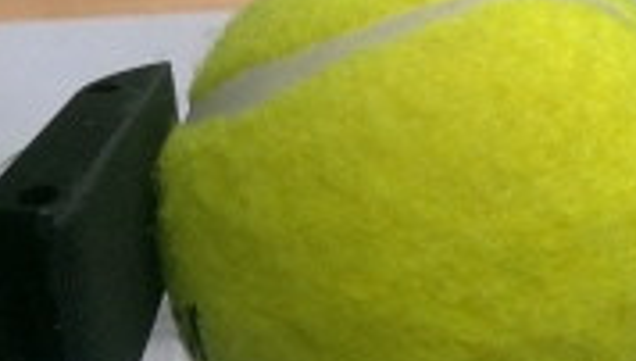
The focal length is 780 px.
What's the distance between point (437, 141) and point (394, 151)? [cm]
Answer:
0.4 centimeters.
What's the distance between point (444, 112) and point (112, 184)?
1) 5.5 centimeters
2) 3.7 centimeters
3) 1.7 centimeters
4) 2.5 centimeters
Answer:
2)
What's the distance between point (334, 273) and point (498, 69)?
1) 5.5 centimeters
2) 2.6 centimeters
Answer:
2)
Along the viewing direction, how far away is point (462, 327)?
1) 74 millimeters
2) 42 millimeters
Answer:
1)
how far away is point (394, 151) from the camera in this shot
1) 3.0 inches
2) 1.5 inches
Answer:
1)
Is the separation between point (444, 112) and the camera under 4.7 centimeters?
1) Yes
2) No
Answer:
2)
